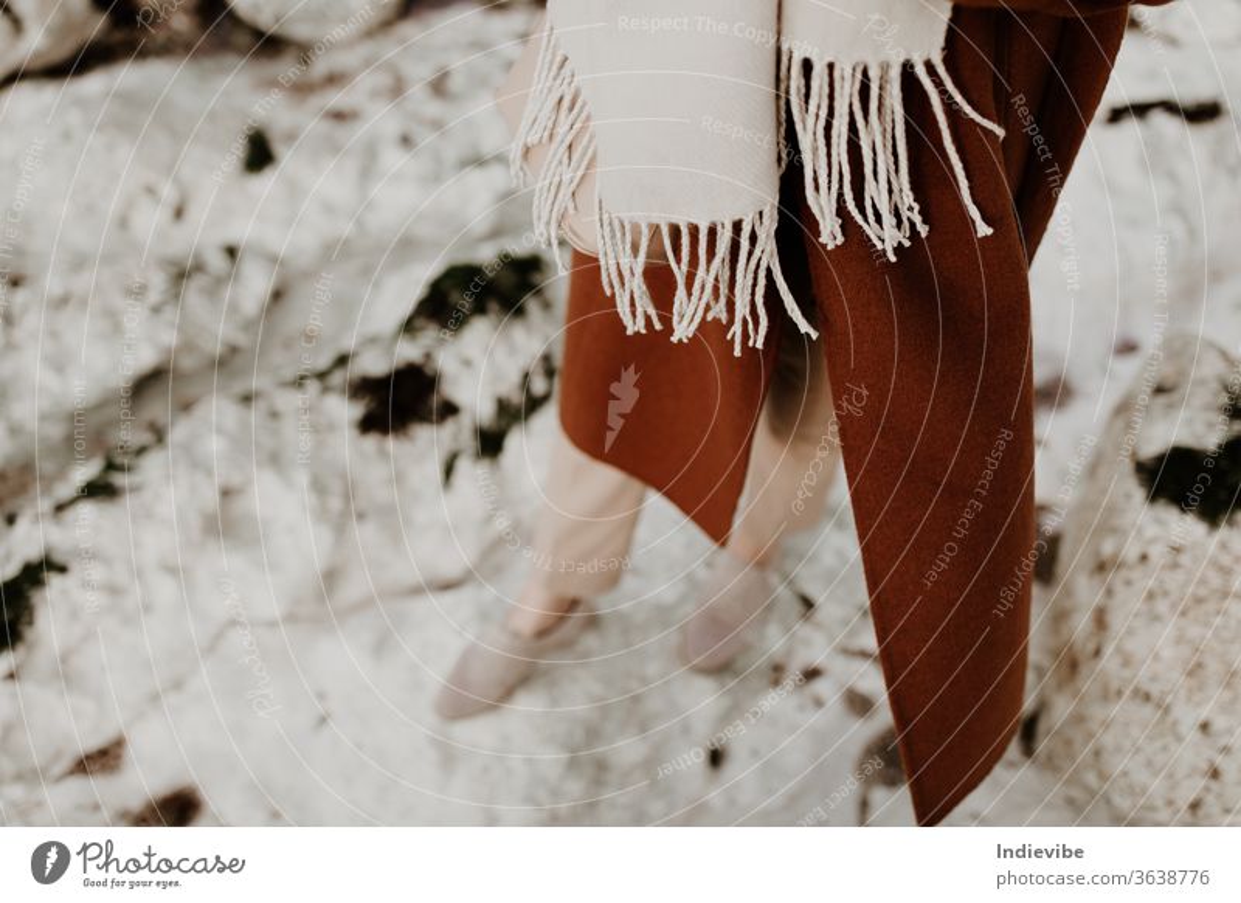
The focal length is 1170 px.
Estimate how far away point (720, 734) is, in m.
1.410
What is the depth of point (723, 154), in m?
0.933
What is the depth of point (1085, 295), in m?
1.575
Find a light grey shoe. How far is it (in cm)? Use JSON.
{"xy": [504, 663], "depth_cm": 141.7}
